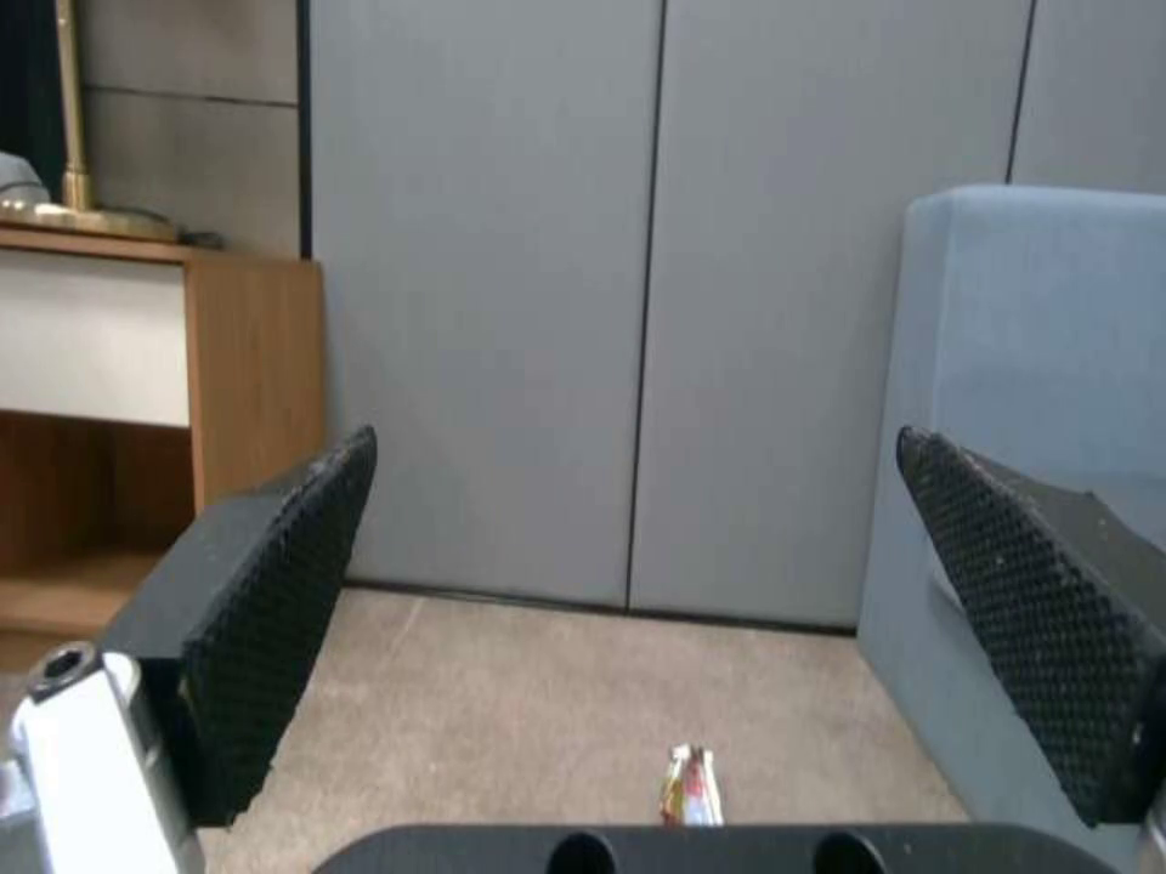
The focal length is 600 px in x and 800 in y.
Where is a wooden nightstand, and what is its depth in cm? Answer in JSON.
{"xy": [159, 399], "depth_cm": 72.2}
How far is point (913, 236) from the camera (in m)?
0.92
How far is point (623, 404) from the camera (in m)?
1.04
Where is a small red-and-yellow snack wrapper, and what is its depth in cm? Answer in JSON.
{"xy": [690, 785], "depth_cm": 64.9}
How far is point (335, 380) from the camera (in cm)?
106.1
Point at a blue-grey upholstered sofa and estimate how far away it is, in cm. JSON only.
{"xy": [1022, 352], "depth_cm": 77.4}
